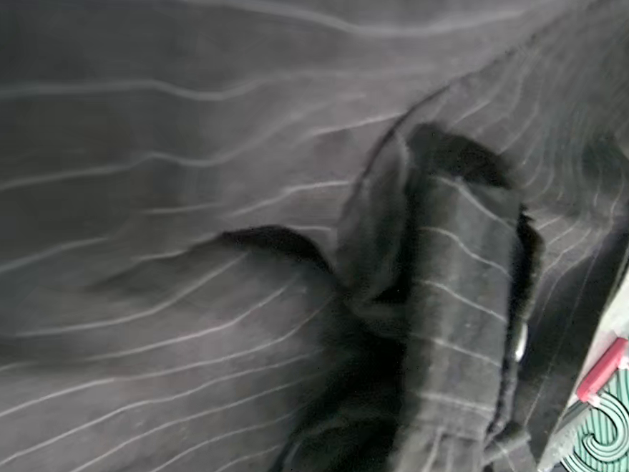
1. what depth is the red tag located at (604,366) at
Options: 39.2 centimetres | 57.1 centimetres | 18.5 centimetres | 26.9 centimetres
57.1 centimetres
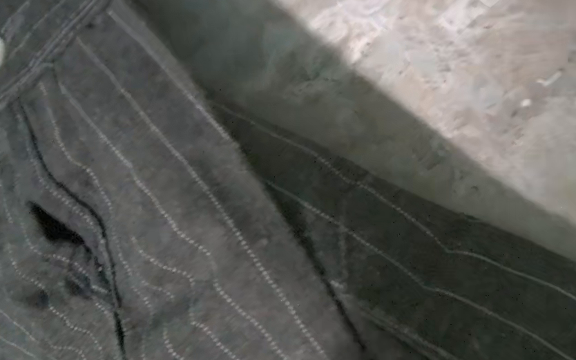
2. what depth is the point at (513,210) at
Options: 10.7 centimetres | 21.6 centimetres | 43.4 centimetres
10.7 centimetres
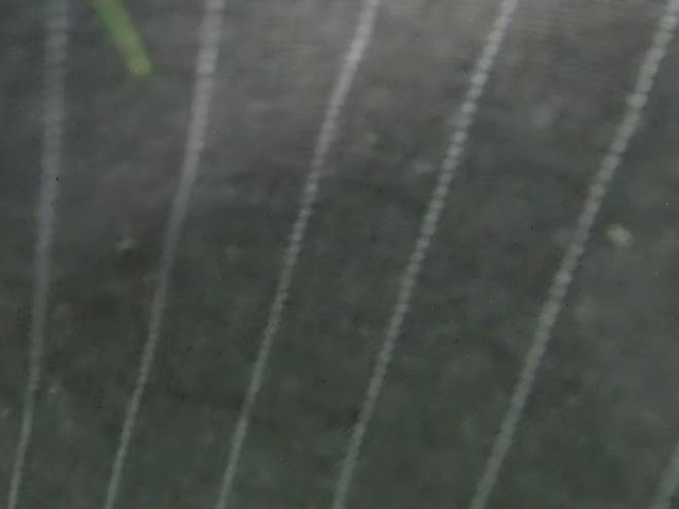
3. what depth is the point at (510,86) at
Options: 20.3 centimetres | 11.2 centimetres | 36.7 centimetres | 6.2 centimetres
6.2 centimetres
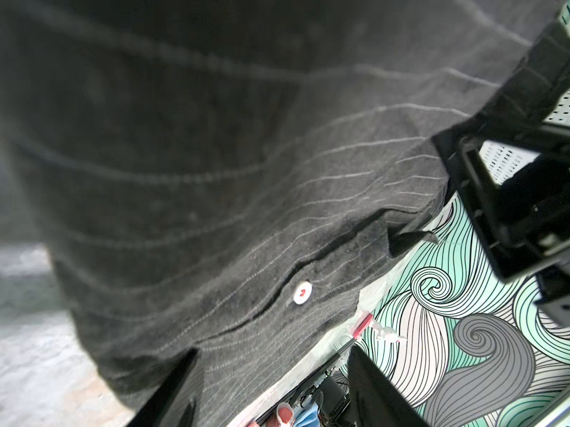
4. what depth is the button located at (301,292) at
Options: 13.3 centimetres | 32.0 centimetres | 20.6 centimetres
13.3 centimetres
